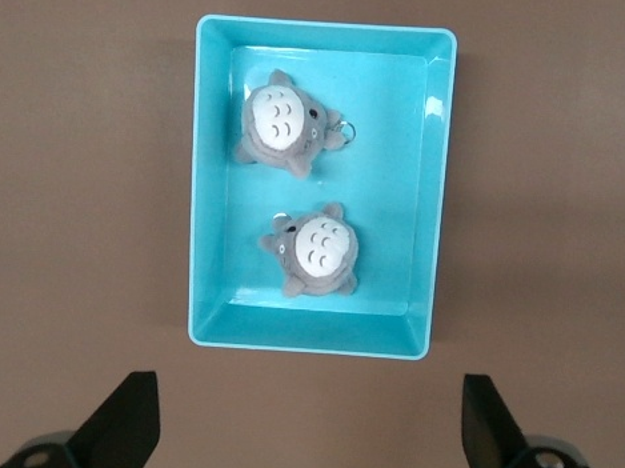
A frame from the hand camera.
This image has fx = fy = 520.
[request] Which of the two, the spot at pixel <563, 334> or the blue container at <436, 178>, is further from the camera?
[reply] The spot at pixel <563, 334>.
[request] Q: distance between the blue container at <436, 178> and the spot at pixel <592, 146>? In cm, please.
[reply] 21.0 cm.
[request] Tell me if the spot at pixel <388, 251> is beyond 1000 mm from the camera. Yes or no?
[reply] No.
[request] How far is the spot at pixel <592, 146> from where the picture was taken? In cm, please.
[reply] 56.3 cm.
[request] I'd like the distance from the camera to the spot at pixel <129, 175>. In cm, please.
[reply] 60.5 cm.
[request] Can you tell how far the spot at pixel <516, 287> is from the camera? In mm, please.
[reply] 600 mm.
